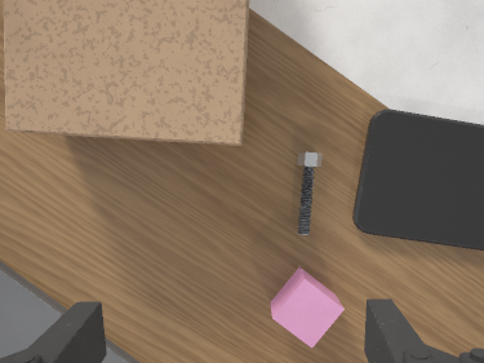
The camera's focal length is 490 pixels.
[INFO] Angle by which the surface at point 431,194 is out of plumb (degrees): 90
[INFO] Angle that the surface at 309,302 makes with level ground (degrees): 0
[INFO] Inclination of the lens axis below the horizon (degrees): 86
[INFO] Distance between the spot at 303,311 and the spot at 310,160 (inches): 3
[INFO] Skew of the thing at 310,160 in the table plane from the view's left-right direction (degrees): 86
